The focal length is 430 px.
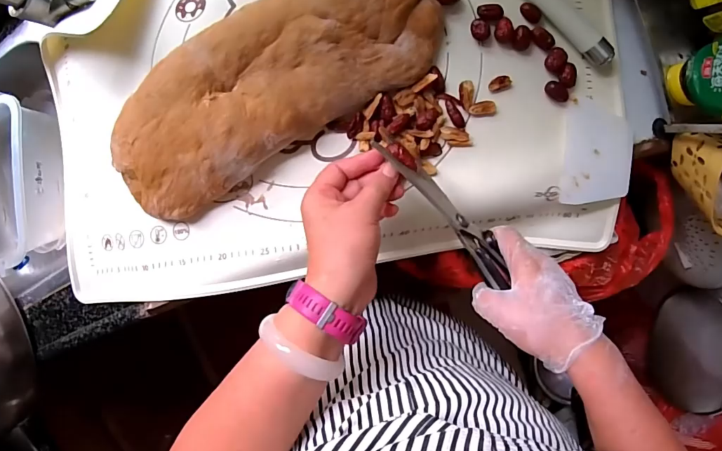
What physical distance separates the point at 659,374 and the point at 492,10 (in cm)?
70.0

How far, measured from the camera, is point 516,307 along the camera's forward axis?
1.046 ft

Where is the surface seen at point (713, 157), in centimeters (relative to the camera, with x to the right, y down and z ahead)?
(36.1, -9.2, 33.5)

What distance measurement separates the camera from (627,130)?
410mm

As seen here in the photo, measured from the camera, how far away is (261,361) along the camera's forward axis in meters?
0.303

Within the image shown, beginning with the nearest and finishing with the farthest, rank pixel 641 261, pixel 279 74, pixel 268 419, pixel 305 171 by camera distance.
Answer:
1. pixel 268 419
2. pixel 279 74
3. pixel 305 171
4. pixel 641 261

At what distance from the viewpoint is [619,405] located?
0.265 m

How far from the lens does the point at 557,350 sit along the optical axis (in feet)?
0.976

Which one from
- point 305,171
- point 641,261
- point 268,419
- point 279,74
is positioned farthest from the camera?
point 641,261

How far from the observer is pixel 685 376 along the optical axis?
1.842ft

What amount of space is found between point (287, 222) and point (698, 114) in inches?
18.34

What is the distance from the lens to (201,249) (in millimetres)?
446

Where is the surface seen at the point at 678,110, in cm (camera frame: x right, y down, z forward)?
(35.3, -15.2, 38.4)

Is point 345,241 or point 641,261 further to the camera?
point 641,261

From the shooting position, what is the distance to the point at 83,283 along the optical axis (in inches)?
18.60

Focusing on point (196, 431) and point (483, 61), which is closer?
point (196, 431)

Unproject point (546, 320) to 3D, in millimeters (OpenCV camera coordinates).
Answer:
(143, 70, 304)

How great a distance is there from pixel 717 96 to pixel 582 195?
19.5 cm

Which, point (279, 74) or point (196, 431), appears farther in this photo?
point (279, 74)

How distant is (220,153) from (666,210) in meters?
0.539

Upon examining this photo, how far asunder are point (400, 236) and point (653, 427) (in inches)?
12.10

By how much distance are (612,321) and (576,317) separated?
2.344ft

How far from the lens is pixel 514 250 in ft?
1.142
